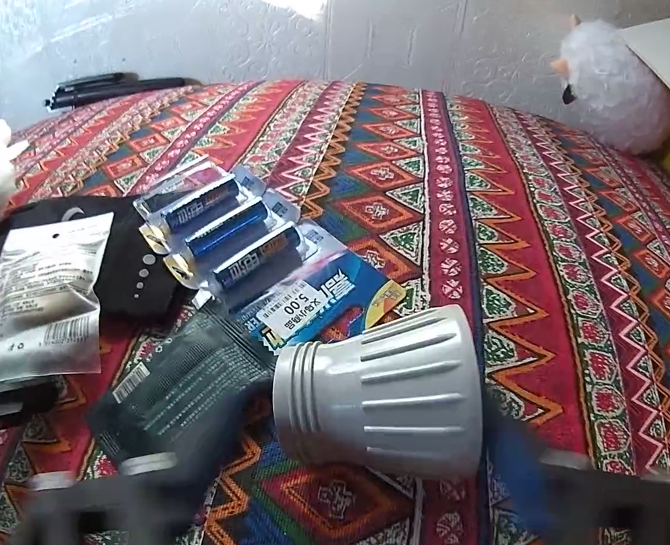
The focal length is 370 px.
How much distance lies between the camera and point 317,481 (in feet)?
0.390

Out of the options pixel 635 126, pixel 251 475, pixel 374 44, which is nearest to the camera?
pixel 251 475

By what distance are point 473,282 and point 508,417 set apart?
4.09 inches

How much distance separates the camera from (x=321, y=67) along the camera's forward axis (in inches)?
18.30

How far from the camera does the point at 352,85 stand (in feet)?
1.273

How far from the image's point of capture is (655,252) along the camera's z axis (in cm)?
20.9

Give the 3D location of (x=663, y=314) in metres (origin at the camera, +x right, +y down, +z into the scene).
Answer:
(0.217, 0.024, 0.168)

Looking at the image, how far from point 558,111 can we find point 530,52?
0.304ft

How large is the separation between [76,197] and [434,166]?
27.2 centimetres

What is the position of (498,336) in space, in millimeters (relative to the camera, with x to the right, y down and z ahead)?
(78, 30, 159)

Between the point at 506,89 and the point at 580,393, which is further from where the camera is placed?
the point at 506,89

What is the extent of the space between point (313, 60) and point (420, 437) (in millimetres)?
509

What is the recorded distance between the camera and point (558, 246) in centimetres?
20.4

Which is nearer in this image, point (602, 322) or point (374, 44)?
point (602, 322)

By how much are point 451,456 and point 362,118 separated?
0.296m

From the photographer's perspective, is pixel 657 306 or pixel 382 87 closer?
pixel 657 306

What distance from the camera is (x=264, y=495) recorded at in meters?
0.114

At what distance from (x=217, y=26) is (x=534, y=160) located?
46.3cm

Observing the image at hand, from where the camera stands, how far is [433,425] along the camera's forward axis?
9.0 centimetres

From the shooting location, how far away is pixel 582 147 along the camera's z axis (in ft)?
1.066

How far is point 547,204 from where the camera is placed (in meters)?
0.235

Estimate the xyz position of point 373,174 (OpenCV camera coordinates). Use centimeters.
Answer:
(2.6, -6.8, 24.8)

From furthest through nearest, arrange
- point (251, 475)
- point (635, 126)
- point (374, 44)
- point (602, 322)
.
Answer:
point (374, 44), point (635, 126), point (602, 322), point (251, 475)
